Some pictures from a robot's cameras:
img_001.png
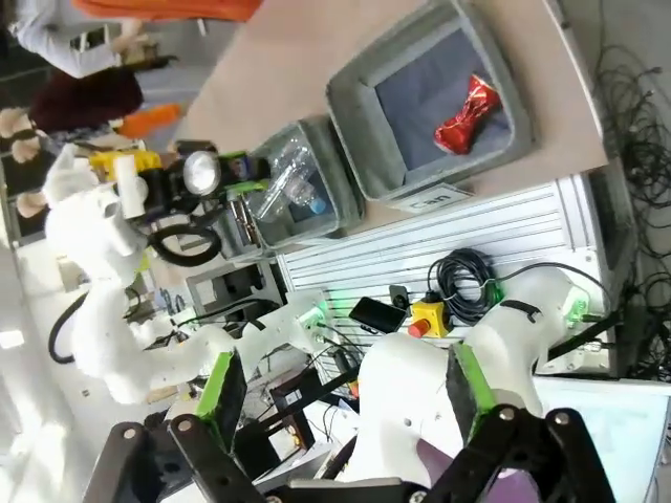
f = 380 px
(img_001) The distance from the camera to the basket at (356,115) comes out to 63.2 centimeters.
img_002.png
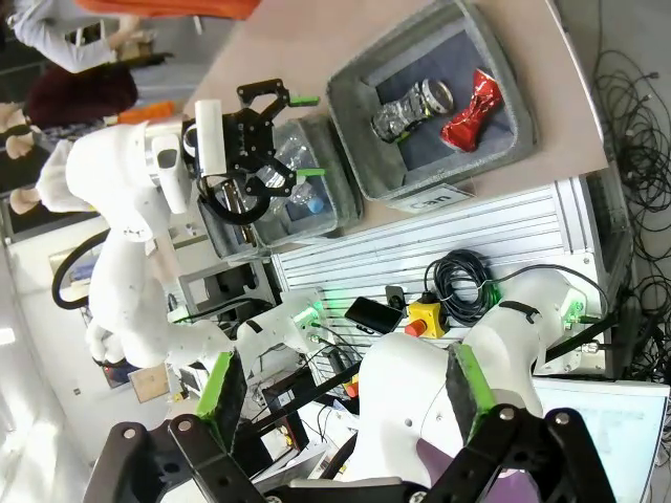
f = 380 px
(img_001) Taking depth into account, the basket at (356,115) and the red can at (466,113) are 22.8 centimeters apart.
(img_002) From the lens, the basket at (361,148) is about 62.2 centimeters away.
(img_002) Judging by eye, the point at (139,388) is 288.1 centimeters from the camera.
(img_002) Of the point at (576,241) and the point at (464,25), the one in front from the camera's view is the point at (464,25).
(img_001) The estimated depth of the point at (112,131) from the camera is 200.1 centimeters.
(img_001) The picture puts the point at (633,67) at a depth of 84.8 centimeters.
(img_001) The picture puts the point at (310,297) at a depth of 123.1 centimeters.
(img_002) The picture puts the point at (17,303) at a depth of 431.2 centimeters.
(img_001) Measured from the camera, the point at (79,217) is 45.6 centimeters away.
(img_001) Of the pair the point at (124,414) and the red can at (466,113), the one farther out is the point at (124,414).
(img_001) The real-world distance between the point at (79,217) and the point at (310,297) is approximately 84.8 centimeters.
